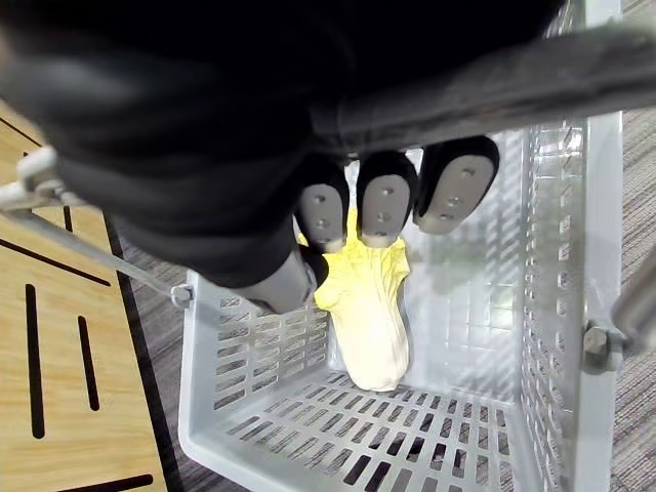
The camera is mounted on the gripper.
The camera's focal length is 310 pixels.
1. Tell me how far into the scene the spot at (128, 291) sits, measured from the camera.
~90.0 cm
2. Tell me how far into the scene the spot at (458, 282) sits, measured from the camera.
~31.2 cm
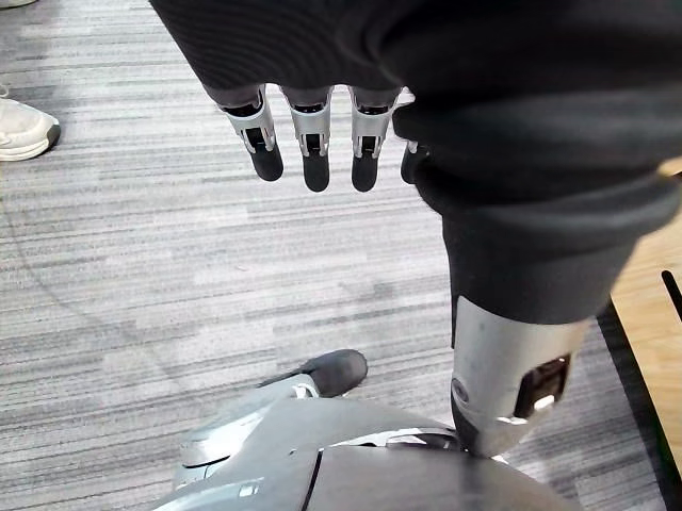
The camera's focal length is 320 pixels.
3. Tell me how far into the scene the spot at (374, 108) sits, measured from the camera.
~13.8 cm
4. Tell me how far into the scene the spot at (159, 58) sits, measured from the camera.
~73.2 cm
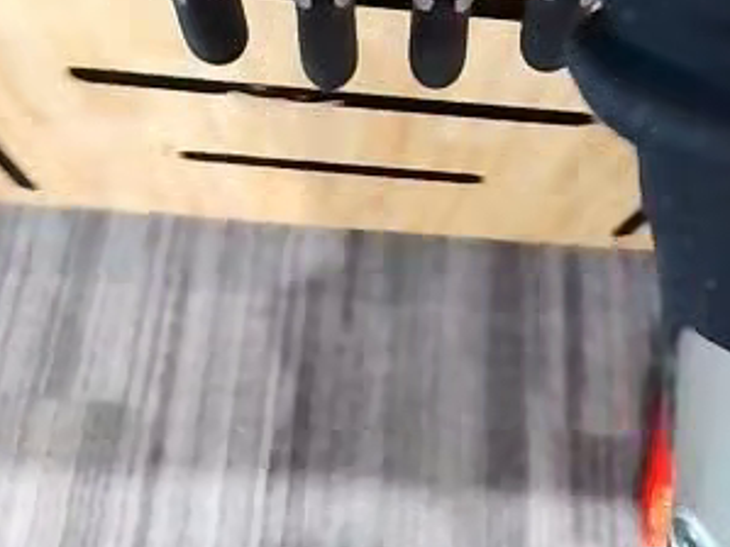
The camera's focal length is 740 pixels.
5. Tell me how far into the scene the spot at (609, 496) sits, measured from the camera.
~63.2 cm
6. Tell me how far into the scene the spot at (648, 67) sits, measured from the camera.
~7.5 cm
